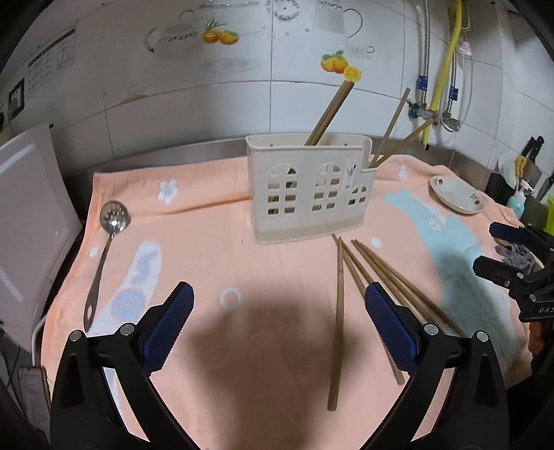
For this image, determine the depth of the towel at (208, 346). roughly 18.2 cm
Give me the depth of the white dish at (457, 197). roughly 44.9 cm
Kindly provide the distance between the slotted metal spoon at (104, 249) and the spot at pixel (396, 322). roughly 40.9 cm
Given the slotted metal spoon at (104, 249) and the spot at pixel (314, 124), return the one farther from the camera. the spot at pixel (314, 124)
